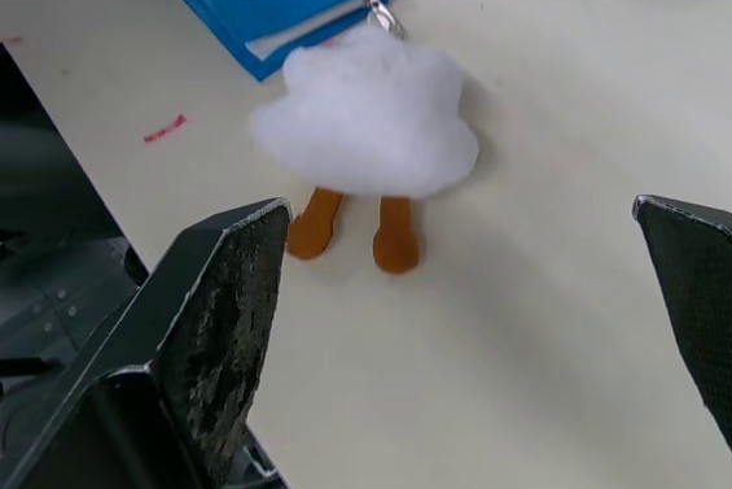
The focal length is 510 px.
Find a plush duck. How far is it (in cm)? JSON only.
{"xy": [367, 123], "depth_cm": 19.7}
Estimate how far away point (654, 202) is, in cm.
9.5
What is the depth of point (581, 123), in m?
0.24
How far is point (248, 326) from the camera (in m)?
0.08
